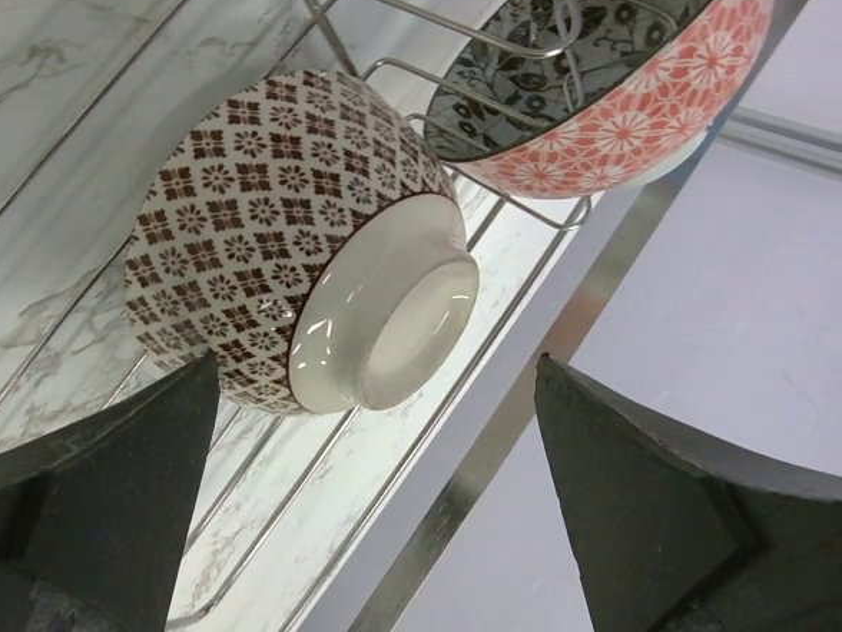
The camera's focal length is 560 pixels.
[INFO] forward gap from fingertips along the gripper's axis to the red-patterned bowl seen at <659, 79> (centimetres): 4.5
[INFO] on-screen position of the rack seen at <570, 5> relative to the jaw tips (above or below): above
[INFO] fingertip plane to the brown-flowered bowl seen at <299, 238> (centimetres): 1.8
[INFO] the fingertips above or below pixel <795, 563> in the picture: above
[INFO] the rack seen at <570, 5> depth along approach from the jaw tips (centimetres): 12.6
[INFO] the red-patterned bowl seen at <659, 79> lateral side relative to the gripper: right
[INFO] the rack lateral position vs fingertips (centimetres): right: 7.1
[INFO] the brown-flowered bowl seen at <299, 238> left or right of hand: left
